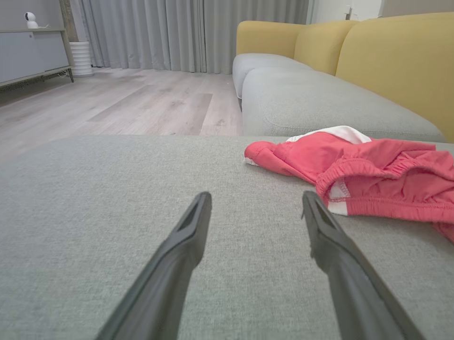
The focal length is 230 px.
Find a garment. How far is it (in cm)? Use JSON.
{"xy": [393, 178], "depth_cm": 21.2}
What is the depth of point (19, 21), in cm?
194.5
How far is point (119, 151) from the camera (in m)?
0.339
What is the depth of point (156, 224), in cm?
21.0
